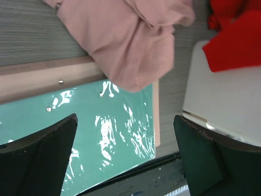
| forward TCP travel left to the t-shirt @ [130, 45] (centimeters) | 15.5 |
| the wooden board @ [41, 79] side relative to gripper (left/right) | left |
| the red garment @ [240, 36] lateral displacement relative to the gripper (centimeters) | right 19.0 |
